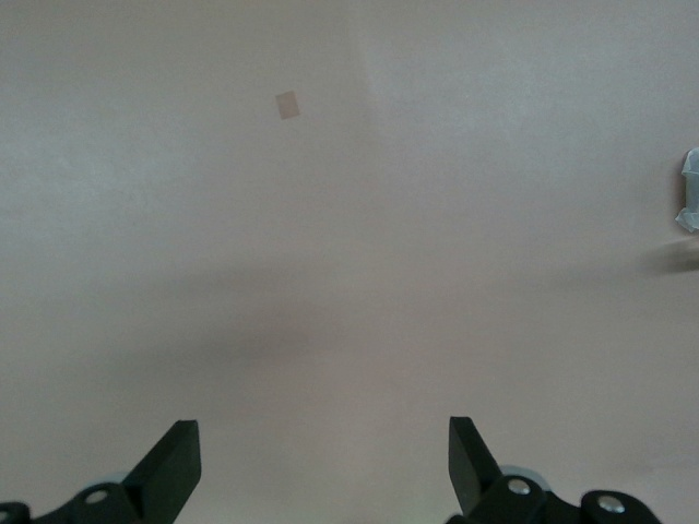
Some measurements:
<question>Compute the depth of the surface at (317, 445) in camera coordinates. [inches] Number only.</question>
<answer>23.9</answer>
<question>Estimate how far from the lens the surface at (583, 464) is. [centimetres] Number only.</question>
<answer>60.8</answer>
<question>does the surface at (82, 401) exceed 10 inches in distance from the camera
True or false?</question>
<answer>True</answer>
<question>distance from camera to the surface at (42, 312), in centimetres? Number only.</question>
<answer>57.2</answer>
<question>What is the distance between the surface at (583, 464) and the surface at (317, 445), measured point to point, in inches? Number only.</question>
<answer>15.2</answer>
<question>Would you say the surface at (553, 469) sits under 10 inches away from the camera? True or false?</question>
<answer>False</answer>
